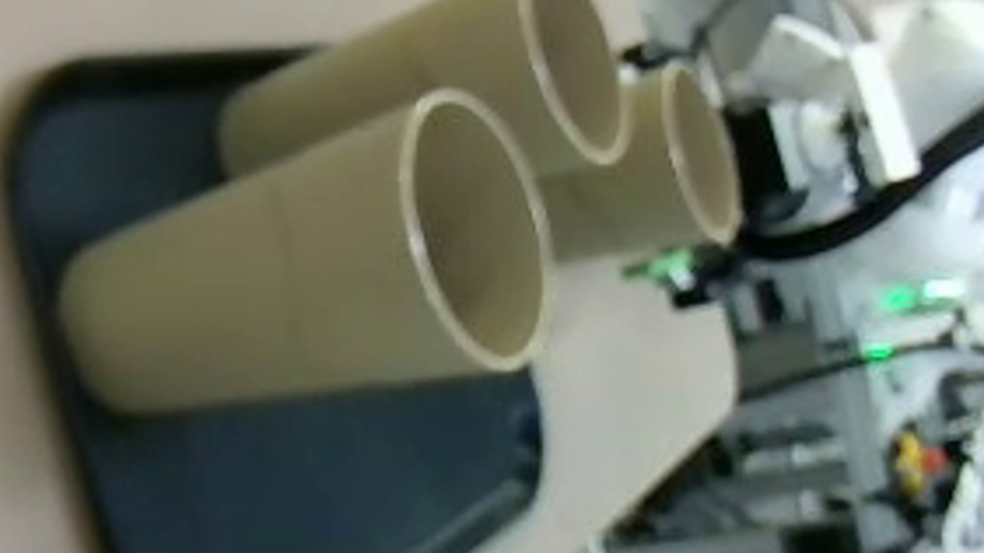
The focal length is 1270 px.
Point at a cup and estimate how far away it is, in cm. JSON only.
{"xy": [379, 260], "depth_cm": 35.3}
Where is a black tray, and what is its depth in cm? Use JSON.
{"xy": [271, 526], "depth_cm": 52.2}
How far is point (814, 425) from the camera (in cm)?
240.1
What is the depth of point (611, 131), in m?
0.483
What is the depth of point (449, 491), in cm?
63.4
